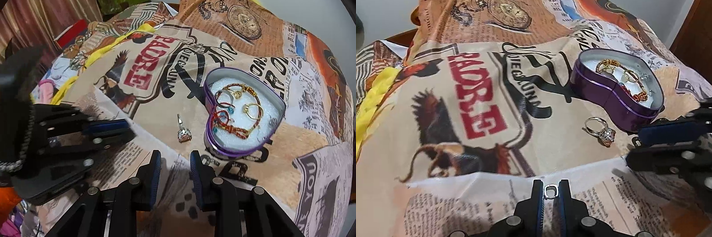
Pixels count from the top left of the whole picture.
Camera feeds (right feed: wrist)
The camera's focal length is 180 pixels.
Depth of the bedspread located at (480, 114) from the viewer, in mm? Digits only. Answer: 144
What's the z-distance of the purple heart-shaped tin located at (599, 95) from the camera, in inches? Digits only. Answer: 6.8
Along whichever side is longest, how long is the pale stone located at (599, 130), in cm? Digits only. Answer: 3.2
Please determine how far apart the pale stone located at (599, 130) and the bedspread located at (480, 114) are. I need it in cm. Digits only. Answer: 10.7
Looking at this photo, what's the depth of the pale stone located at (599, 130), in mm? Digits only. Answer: 166
